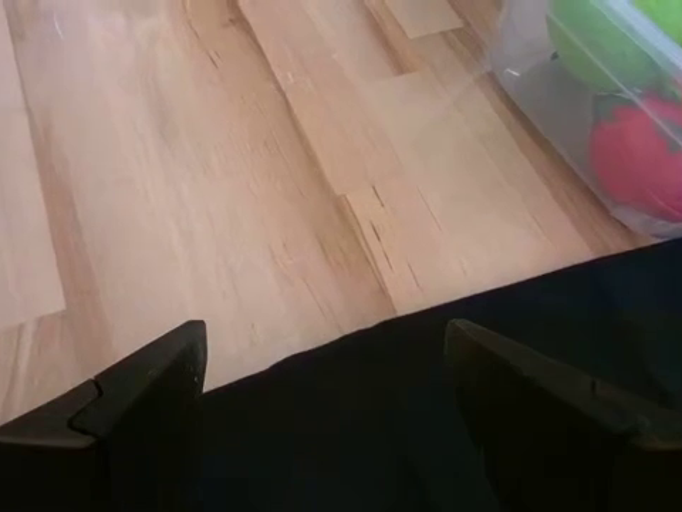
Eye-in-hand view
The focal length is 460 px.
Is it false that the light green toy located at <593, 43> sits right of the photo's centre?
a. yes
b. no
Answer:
b. no
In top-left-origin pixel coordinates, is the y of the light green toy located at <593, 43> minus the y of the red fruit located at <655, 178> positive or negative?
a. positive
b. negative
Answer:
b. negative
